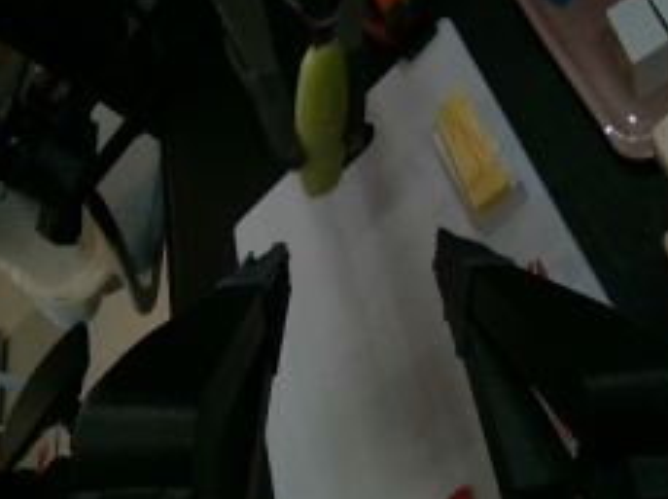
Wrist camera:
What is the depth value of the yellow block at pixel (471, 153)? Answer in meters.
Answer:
0.317 m
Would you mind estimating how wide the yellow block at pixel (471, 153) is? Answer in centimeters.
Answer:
3.0 cm
